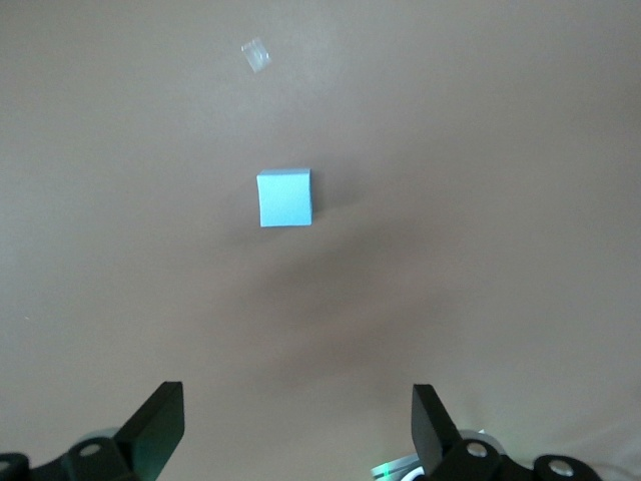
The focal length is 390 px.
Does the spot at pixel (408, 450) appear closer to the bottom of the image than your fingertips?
Yes.

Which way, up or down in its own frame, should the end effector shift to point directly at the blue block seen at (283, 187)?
The gripper should go up.

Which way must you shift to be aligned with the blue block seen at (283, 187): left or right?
My answer: left.

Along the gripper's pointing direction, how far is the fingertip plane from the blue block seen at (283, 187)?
Around 11 in forward.

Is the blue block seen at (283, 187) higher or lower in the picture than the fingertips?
The blue block seen at (283, 187) is higher in the picture.

